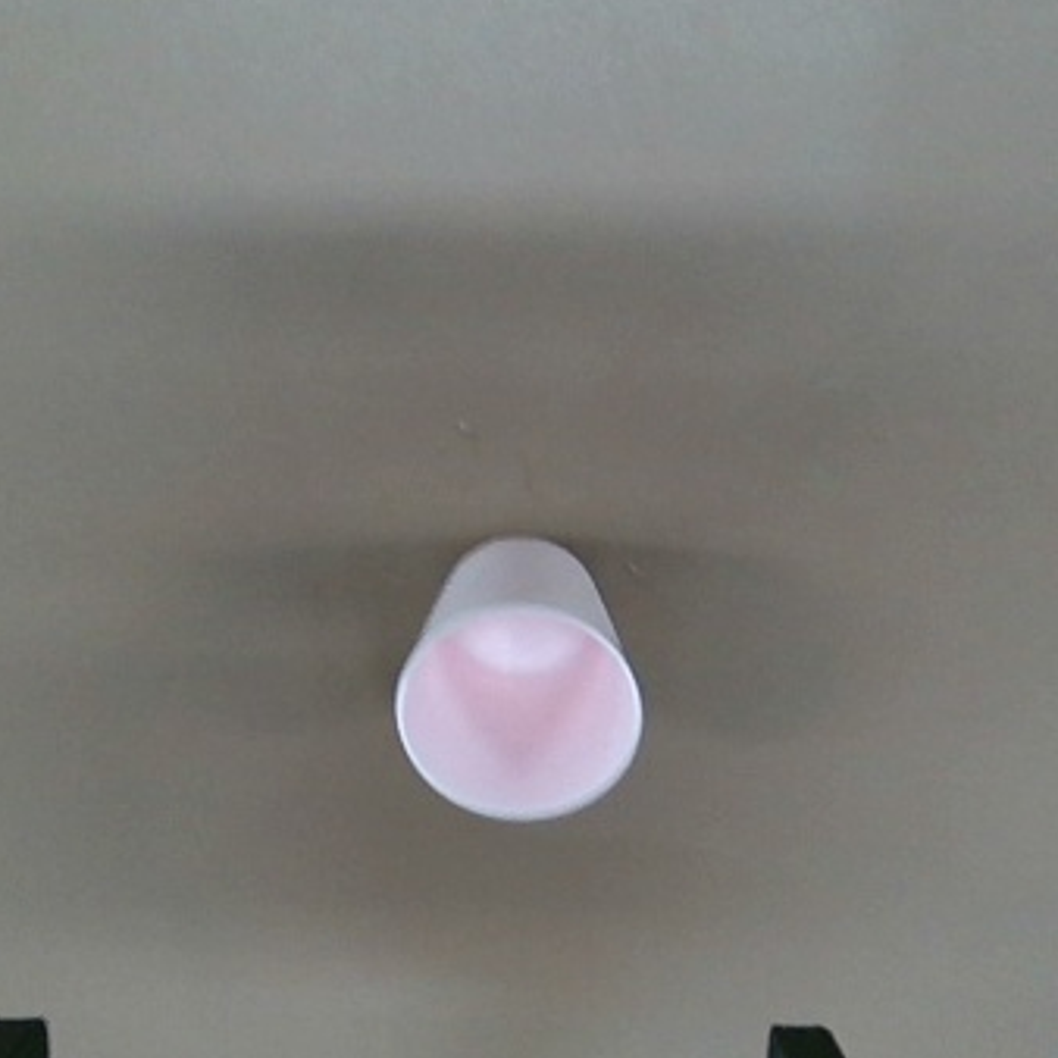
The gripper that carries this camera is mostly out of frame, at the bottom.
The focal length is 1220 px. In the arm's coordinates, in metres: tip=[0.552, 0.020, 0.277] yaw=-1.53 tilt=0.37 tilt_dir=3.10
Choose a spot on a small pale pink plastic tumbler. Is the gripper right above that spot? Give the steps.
Small pale pink plastic tumbler: at (568, 734)
Where the gripper would land: (485, 405)
Offset right in the picture ≈ 0.028 m
Offset up in the picture ≈ -0.100 m
Picture right, in the arm's axes = (cos(yaw), sin(yaw)) = (cos(-1.53), sin(-1.53)) = (0.041, -0.999)
Picture up, in the arm's axes = (-sin(yaw), cos(yaw)) = (0.999, 0.041)
Move = offset right × picture right + offset up × picture up = 0.028 × (0.041, -0.999) + (-0.100) × (0.999, 0.041) = (-0.099, -0.032) m
Target = tip + move = (0.552, 0.020) + (-0.099, -0.032) = (0.453, -0.012) m
Distance to move = √((-0.099)² + (-0.032)²) = 0.104 m
Lined up (within 0.02 m)? 0.104 ≥ 0.02, so no
